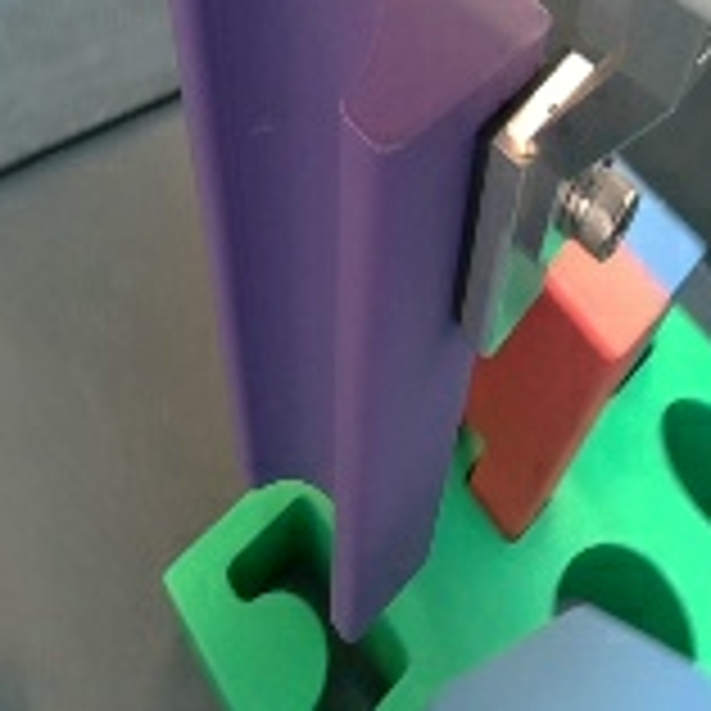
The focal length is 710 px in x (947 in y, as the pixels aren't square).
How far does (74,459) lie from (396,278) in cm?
25.1

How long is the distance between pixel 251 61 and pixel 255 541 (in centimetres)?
16.2

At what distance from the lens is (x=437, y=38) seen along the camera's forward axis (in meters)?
0.102

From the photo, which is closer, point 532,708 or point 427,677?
point 532,708

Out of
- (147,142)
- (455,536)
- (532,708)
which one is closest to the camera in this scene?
(532,708)

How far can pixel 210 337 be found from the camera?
1.153 ft

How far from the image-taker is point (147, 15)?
395 mm

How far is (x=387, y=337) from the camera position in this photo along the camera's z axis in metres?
0.124

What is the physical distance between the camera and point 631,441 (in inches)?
11.47

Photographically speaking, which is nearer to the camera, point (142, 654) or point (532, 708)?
point (532, 708)

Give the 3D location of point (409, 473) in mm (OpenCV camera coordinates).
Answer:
(13, 21, 168)

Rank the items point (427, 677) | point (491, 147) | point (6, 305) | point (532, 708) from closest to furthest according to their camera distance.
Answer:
point (491, 147)
point (532, 708)
point (427, 677)
point (6, 305)

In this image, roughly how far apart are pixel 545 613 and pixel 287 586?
0.106 metres

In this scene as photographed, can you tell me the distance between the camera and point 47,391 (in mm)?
332

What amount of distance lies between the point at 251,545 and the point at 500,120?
7.42 inches

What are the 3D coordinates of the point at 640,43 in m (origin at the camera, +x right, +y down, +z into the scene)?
(0.039, -0.032, 0.095)

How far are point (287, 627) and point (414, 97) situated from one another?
0.608 ft

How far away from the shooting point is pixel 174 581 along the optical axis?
0.254 metres

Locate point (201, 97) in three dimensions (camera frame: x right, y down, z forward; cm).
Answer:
(-3.0, -3.8, 13.8)

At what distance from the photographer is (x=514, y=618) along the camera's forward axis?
0.259 metres

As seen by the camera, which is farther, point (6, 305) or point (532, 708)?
point (6, 305)

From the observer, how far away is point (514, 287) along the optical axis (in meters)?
0.125

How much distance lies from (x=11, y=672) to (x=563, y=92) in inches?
10.92
